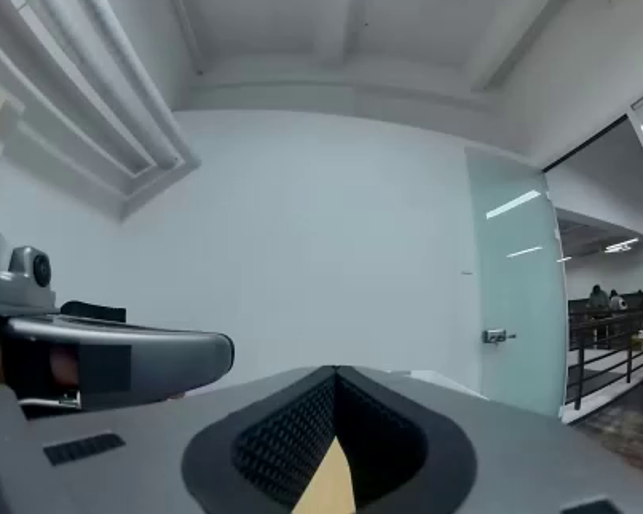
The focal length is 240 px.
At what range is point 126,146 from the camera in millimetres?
1217

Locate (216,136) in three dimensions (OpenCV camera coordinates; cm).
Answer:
(-73.5, -81.9, 149.6)

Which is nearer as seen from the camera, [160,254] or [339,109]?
[160,254]

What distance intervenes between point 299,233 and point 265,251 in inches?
8.59

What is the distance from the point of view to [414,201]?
1.491 m

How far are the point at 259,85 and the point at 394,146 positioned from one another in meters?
1.259

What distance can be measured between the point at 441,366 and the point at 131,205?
87.84 inches

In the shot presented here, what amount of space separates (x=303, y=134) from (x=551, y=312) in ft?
7.194

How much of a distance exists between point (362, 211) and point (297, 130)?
73.1 centimetres

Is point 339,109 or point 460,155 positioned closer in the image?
point 460,155

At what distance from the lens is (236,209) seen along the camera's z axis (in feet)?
4.637

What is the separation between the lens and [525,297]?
4.342 feet

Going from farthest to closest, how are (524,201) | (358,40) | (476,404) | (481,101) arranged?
(481,101), (358,40), (524,201), (476,404)

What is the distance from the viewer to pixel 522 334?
4.180 feet

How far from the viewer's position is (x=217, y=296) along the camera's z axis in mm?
1321

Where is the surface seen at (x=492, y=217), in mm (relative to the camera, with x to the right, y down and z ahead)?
(1169, -263, 1419)

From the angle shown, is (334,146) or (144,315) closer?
(144,315)

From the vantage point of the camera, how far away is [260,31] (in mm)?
1582

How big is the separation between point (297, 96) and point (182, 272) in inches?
62.60

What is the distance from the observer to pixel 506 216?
1.431 m

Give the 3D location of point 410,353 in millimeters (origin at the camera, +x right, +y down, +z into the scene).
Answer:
(519, 574, 1320)

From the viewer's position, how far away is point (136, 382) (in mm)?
85

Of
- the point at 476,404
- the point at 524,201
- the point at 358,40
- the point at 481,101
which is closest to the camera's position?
the point at 476,404
